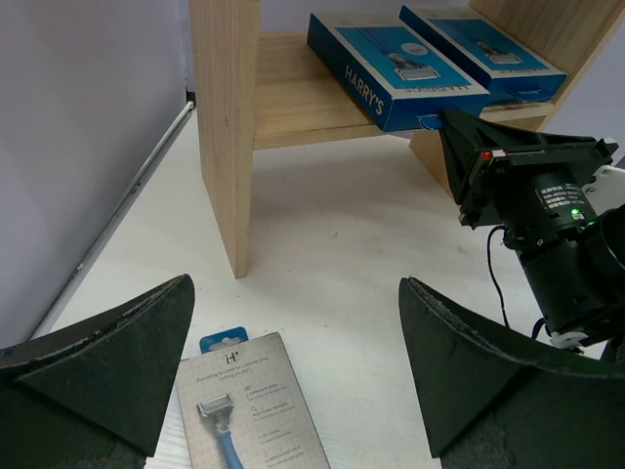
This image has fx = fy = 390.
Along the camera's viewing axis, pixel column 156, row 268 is 473mm out.
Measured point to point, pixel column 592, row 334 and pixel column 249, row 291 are 344mm apart.
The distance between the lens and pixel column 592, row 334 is 237mm.
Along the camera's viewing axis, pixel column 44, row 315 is 447mm out.
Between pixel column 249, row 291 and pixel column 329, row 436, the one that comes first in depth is pixel column 329, row 436.
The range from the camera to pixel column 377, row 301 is 492mm.
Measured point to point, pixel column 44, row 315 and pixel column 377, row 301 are 402mm apart.
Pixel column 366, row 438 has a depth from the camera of 386mm.
